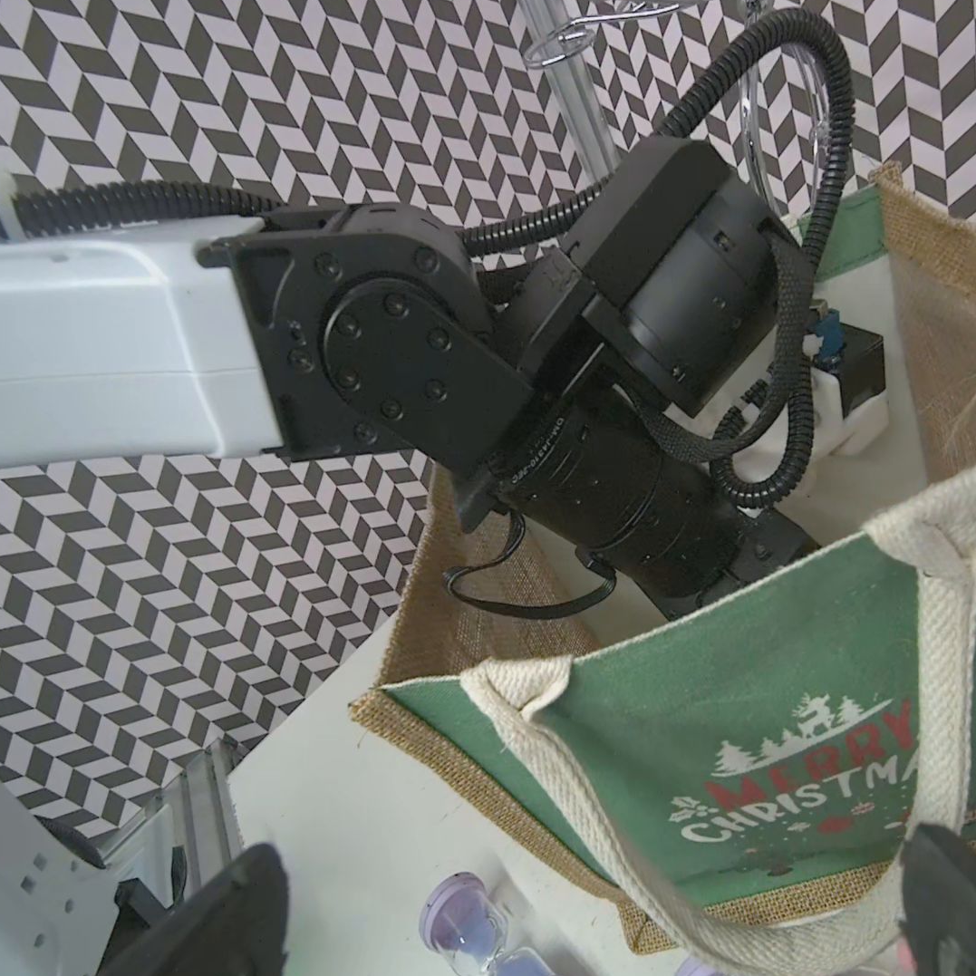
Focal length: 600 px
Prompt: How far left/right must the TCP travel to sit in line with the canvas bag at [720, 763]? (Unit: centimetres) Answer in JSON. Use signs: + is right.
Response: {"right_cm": 5.5}

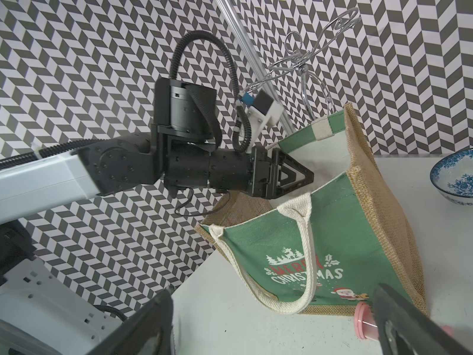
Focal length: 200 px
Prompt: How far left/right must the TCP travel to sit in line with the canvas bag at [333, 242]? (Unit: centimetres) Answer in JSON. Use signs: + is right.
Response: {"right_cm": 8.3}

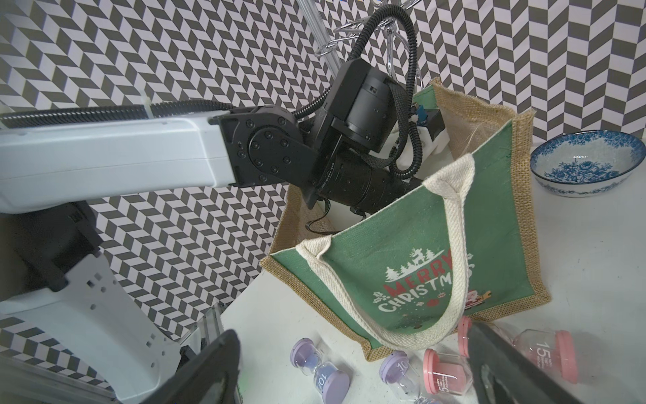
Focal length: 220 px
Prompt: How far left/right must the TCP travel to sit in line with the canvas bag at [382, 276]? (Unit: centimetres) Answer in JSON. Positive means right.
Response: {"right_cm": 4.1}

